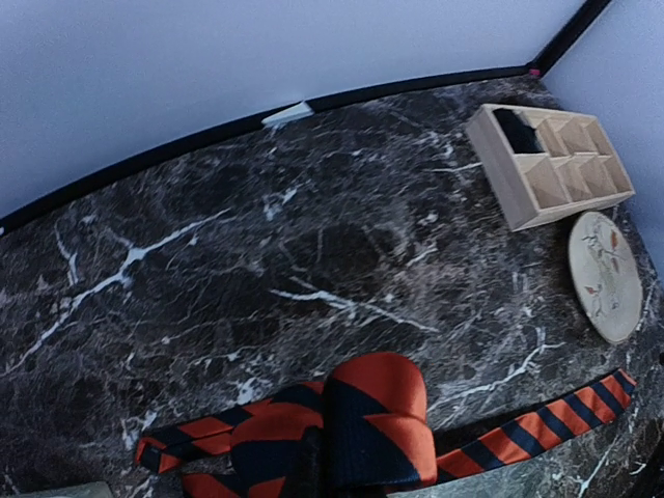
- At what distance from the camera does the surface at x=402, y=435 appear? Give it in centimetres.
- About 7.1 cm.
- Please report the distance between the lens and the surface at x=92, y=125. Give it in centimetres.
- About 28.0 cm.
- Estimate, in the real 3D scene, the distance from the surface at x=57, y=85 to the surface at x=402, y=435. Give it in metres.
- About 0.332 m.
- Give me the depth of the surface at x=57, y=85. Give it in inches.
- About 8.6 in.
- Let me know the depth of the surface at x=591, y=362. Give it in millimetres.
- About 370 mm.
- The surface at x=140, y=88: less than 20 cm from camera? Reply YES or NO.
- NO.
